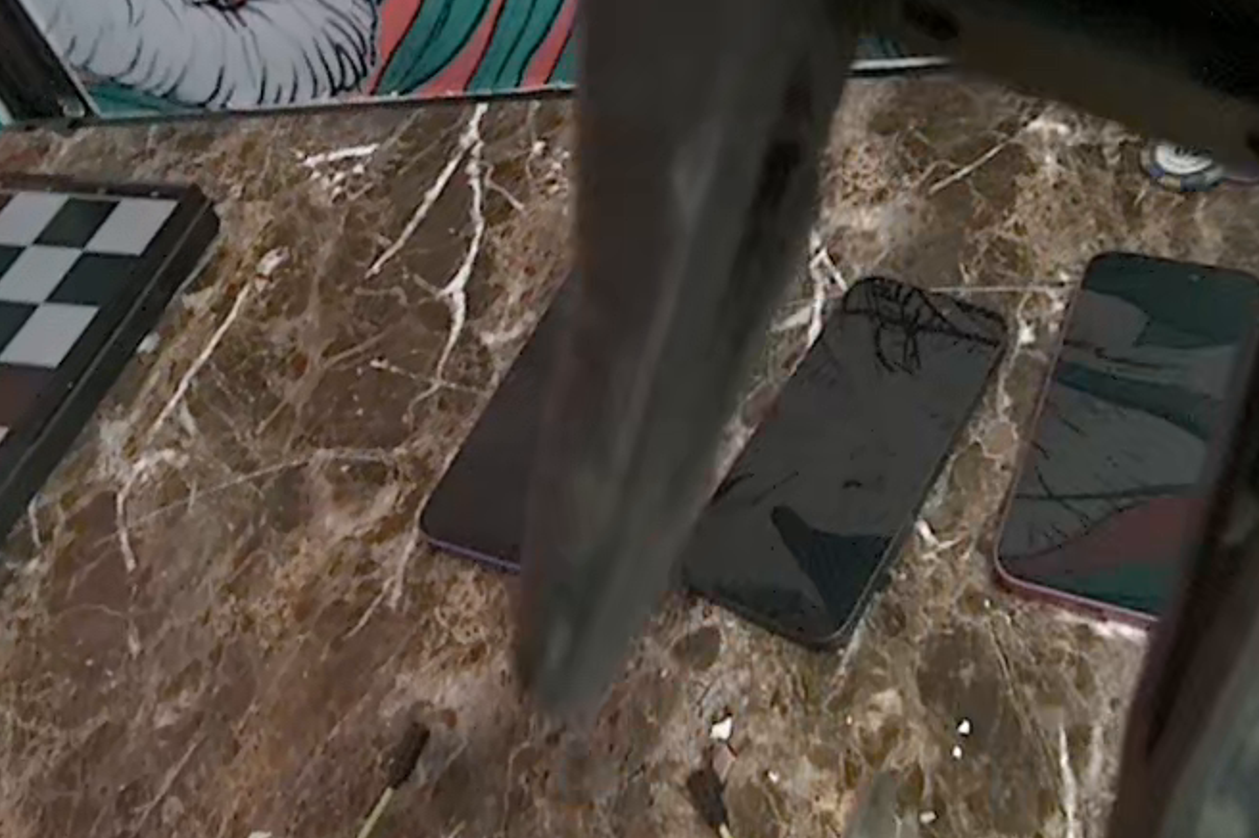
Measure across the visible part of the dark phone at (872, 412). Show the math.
True size ~ 15.0 cm
Endpoints: (746, 619), (944, 295)
Size in pixels = sqrt((944 - 746)**2 + (619 - 295)**2) = 380 px
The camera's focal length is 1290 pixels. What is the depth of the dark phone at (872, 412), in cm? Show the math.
Distance = focal length * true size / size in pixels = 1290 * 15.0 / 380 = 50.9 cm
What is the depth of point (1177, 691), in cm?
10.8
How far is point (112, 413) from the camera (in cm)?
57.4
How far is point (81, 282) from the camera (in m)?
0.590
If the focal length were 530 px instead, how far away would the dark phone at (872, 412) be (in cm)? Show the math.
Distance = focal length * true size / size in pixels = 530 * 15.0 / 380 = 20.9 cm
